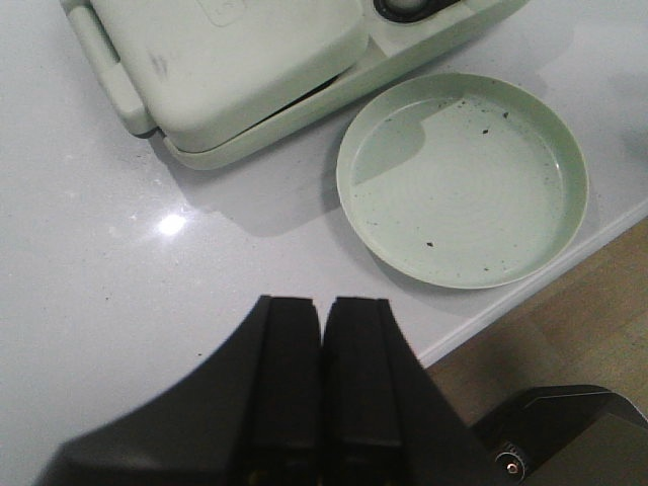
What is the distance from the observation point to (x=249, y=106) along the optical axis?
1.100 ft

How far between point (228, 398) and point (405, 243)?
1.007 feet

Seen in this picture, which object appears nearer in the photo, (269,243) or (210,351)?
(210,351)

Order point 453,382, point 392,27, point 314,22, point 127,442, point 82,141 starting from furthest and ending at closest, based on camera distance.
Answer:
point 453,382 → point 82,141 → point 392,27 → point 314,22 → point 127,442

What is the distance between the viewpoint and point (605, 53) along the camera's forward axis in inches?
17.20

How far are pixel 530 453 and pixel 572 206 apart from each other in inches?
24.85

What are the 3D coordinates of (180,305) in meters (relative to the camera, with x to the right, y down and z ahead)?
(-0.107, 0.063, 0.371)

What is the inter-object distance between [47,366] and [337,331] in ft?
1.107

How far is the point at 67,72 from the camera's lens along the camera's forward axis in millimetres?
469

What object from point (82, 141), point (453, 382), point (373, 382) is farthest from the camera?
point (453, 382)

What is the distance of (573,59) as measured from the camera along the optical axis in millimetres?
437

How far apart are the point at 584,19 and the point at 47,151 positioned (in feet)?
1.613

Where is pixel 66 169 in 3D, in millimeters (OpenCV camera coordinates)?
(-219, -43, 425)

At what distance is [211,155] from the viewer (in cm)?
35.9

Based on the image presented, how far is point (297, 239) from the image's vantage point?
38.6cm

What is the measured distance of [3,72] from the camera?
475mm

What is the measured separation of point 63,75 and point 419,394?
1.619 feet

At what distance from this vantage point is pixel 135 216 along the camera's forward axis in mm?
403

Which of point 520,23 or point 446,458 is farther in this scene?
point 520,23

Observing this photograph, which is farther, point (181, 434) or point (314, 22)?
point (314, 22)

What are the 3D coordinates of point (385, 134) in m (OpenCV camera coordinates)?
(0.050, -0.072, 0.412)

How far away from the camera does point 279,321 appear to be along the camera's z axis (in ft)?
0.341

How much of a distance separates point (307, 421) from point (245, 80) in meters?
0.286
